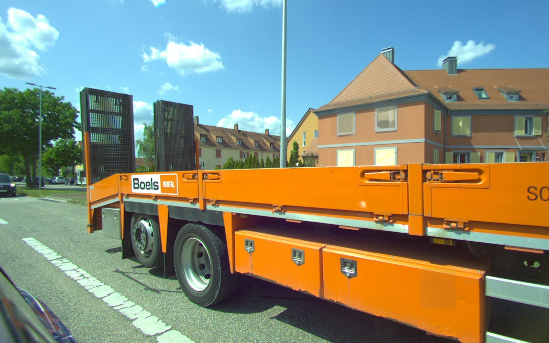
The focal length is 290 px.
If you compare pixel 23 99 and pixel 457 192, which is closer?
pixel 457 192

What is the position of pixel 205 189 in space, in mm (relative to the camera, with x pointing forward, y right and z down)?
(2991, -681, 194)

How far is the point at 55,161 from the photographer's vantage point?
67625mm

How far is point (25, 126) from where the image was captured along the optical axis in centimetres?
2851

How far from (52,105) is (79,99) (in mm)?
32585

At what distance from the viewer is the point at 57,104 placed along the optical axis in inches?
1260

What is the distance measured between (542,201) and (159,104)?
6.81 meters

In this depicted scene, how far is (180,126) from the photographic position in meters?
7.03

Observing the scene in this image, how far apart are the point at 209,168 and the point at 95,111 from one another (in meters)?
4.07

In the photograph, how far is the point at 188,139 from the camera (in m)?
7.21

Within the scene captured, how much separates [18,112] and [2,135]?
2.52m

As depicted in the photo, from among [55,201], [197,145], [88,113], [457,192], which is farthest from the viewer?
[55,201]

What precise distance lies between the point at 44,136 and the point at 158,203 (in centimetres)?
3359

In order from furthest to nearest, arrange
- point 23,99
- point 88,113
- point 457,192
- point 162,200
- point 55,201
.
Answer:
1. point 23,99
2. point 55,201
3. point 88,113
4. point 162,200
5. point 457,192

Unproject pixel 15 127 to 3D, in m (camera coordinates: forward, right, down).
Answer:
(26.88, -24.00, -3.91)

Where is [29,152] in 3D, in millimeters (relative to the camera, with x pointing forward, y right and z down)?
(30911, -26114, -1934)

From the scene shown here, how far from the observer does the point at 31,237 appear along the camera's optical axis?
23.0ft

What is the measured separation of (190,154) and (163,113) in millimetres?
1146

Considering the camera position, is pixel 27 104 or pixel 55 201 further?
pixel 27 104

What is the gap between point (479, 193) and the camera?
57.8 inches

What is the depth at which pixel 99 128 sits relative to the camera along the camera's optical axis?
5.68m

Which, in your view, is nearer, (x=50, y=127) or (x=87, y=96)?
(x=87, y=96)

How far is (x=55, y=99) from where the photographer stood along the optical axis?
32.4 meters
